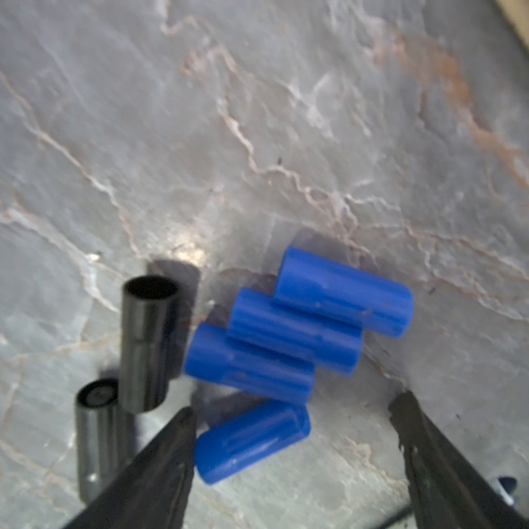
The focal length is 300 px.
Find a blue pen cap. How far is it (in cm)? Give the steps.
Pixel: (272, 426)
Endpoints: (196, 464), (307, 410)
Apparent size = √((307 - 196)² + (464 - 410)²) = 123 px
Actual size ≈ 3.5 cm
Depth = focal length · actual size / apparent size = 300 · 3.5 / 123 = 8.5 cm
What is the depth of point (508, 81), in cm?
6.9
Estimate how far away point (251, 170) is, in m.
0.07
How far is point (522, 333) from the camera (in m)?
0.09
